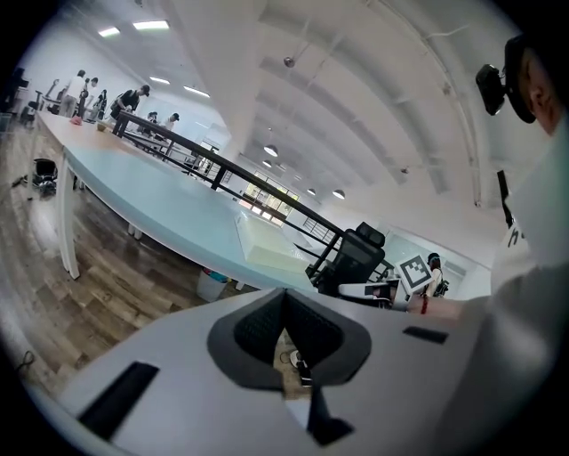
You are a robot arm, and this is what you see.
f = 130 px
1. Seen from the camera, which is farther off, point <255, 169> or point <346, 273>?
My answer is point <255, 169>.
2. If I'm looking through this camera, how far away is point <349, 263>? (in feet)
About 4.0 feet from the camera.
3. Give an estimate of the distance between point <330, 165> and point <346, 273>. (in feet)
16.2 feet
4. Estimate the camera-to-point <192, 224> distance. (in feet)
Around 1.2 feet.
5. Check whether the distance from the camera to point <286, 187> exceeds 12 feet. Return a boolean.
true
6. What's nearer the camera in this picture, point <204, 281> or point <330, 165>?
It's point <204, 281>.
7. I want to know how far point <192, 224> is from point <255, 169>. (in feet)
That's roughly 23.6 feet.
